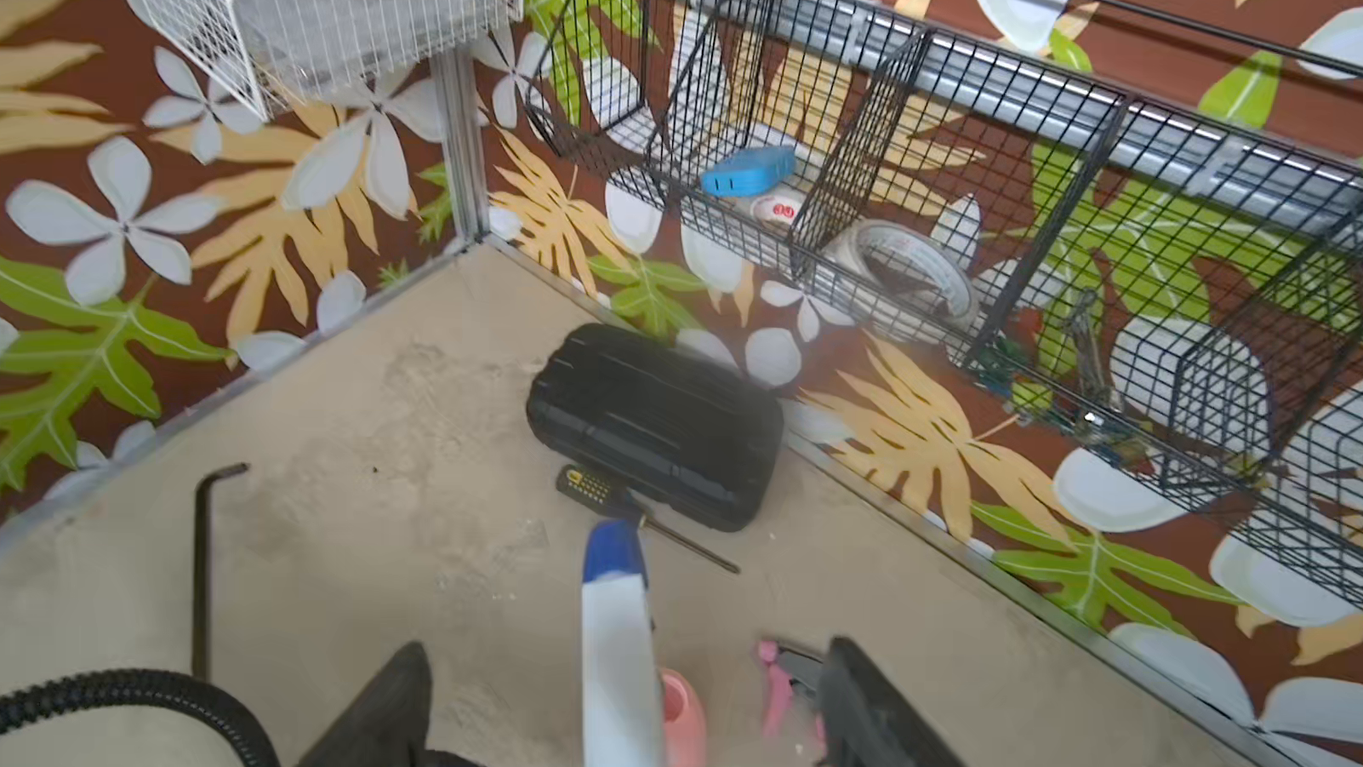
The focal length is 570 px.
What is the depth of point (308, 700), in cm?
44.9
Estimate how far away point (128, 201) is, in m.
0.510
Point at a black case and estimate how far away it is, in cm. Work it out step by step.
Position in the image: (656, 417)
Opposite edges: (547, 363), (770, 474)
Apparent size = √((770 - 547)² + (474 - 363)²) = 249 px
Physical size ≈ 24.3 cm
Depth = focal length · physical size / apparent size = 570 · 24.3 / 249 = 55.6 cm
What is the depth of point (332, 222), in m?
0.687
